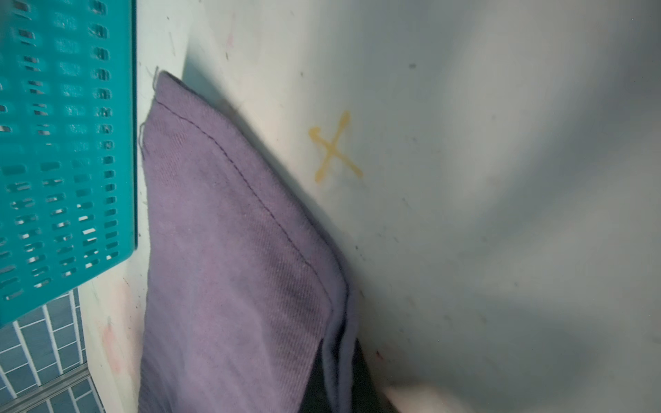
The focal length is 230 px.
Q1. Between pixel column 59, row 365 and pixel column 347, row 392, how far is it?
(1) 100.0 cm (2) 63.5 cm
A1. 1

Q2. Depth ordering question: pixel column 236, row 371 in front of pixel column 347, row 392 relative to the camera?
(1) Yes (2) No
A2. 2

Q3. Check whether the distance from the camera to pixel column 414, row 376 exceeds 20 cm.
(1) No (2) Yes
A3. 1

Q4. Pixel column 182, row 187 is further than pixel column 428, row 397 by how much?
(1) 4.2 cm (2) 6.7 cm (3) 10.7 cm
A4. 2

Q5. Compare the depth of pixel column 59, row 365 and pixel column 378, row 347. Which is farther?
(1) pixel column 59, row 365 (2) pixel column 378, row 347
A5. 1

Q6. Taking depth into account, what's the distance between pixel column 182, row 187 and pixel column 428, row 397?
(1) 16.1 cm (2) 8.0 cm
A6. 1

